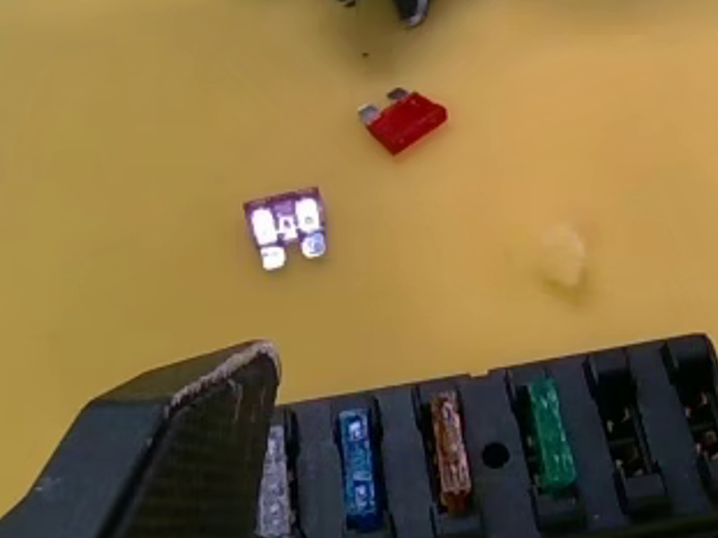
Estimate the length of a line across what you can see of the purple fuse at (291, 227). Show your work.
True size: about 1.7 cm
Opposite edges: (254, 237), (323, 220)
Size in pixels = sqrt((323 - 254)^2 + (237 - 220)^2) = 71 px
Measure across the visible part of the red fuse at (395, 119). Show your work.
True size: about 1.7 cm
Opposite edges: (374, 135), (425, 99)
Size in pixels = sqrt((425 - 374)^2 + (135 - 99)^2) = 62 px
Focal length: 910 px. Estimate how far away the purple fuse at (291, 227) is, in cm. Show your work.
Distance = focal length * true size / size in pixels = 910 * 1.7 / 71 = 21.8 cm
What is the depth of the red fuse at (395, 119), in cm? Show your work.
Distance = focal length * true size / size in pixels = 910 * 1.7 / 62 = 25.0 cm
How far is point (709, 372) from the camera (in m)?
0.169
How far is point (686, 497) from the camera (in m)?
0.155
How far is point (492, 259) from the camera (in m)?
0.217
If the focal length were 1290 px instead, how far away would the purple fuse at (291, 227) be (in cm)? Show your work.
Distance = focal length * true size / size in pixels = 1290 * 1.7 / 71 = 30.9 cm
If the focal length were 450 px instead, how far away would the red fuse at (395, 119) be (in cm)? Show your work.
Distance = focal length * true size / size in pixels = 450 * 1.7 / 62 = 12.3 cm
